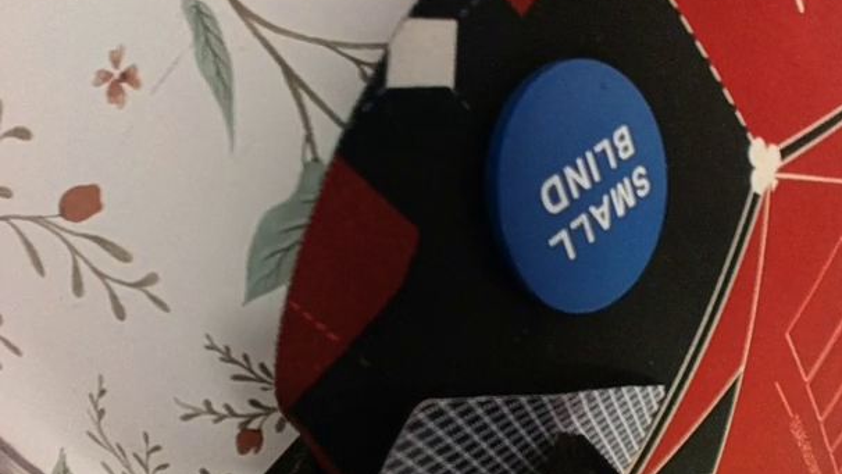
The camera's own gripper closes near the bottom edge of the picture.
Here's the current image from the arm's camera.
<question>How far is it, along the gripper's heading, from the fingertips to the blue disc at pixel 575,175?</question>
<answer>2.0 centimetres.</answer>
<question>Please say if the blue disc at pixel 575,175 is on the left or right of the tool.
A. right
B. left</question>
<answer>A</answer>
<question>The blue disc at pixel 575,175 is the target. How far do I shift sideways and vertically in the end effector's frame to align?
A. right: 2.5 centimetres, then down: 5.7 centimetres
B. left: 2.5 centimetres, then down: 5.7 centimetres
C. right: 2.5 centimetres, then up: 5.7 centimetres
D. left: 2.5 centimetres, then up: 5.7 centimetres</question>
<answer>C</answer>
